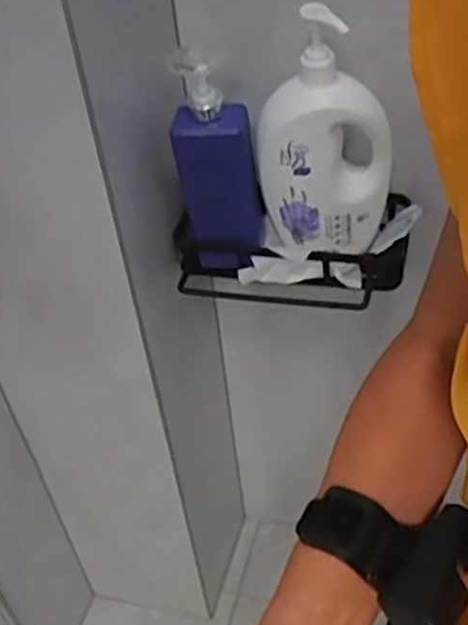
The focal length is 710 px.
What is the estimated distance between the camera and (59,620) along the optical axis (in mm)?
1207

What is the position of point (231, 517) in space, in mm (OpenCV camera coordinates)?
(-4, 392, 1323)

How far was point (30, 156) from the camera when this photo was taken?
3.114 ft

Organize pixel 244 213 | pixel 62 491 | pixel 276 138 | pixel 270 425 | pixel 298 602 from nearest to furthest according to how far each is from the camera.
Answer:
pixel 298 602
pixel 276 138
pixel 244 213
pixel 62 491
pixel 270 425

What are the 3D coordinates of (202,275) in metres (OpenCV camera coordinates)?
(-0.042, -0.047, 0.945)

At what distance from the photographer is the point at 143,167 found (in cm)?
89.3

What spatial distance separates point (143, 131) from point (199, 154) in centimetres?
9.9

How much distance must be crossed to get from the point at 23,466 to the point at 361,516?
81.1cm

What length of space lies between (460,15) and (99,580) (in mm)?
1169

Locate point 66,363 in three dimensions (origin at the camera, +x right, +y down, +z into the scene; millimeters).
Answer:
(-239, 75, 1016)

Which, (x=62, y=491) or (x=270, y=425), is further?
(x=270, y=425)

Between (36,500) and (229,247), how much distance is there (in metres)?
0.514

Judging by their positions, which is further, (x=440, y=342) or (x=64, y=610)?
(x=64, y=610)

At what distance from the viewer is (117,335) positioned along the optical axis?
40.82 inches

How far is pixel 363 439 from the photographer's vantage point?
0.381 metres

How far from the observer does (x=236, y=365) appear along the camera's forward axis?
1.166 metres

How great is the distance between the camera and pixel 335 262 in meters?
0.866

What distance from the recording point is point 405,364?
384 millimetres

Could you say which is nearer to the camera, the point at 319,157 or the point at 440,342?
the point at 440,342

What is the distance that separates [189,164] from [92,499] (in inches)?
23.56

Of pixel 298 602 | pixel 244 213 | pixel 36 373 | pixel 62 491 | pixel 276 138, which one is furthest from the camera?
pixel 62 491

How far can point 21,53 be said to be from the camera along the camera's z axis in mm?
842

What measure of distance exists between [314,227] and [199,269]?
183mm
